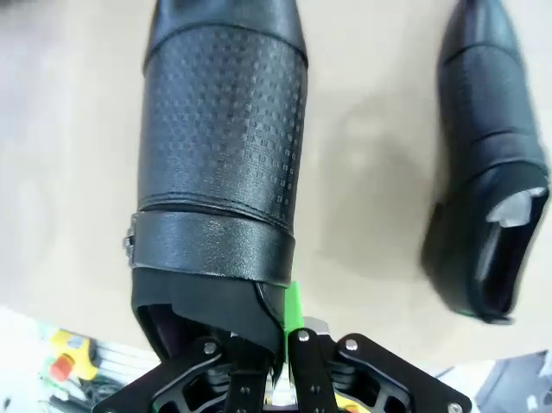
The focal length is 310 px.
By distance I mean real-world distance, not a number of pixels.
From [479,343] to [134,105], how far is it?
44.0cm

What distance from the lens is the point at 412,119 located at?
9.12 inches

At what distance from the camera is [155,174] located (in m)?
0.099

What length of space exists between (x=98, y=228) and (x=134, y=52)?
163 millimetres

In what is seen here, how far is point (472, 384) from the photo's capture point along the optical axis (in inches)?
18.07

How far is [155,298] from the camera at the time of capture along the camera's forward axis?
0.322ft

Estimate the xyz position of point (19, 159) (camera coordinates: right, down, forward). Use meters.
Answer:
(-0.266, -0.051, 0.246)

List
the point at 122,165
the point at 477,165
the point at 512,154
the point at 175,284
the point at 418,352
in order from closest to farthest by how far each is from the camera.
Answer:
1. the point at 175,284
2. the point at 512,154
3. the point at 477,165
4. the point at 122,165
5. the point at 418,352

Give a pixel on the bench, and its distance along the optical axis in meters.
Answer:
(52, 172), 0.250 meters

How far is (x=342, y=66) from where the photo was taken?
22.3cm

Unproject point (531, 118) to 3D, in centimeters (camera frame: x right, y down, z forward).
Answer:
(17.5, -6.2, 15.8)

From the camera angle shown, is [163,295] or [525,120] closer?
[163,295]

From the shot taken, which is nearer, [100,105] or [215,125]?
[215,125]

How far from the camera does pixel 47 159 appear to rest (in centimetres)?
24.6

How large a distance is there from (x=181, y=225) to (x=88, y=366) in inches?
20.69

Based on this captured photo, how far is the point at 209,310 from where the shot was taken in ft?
0.321

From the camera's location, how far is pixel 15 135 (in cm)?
23.9

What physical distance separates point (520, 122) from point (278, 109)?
0.167 metres
